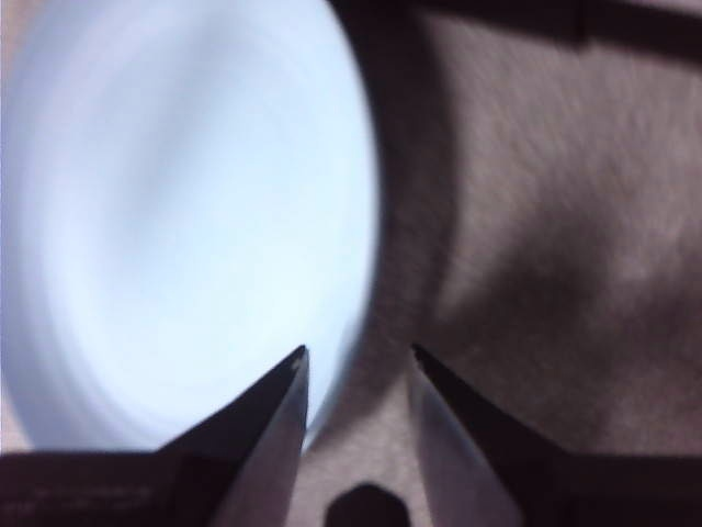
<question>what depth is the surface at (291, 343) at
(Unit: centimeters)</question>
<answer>Around 15.9 centimeters.</answer>
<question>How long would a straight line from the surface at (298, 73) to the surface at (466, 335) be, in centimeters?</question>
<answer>9.6 centimeters or so.</answer>
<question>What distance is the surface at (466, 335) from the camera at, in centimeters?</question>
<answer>It's 13.0 centimeters away.</answer>
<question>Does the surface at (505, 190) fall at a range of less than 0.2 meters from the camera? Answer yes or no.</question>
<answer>Yes</answer>
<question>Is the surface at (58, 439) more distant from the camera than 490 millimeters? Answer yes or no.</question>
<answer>No</answer>
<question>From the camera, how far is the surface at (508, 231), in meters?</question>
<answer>Maybe 0.125 meters.</answer>
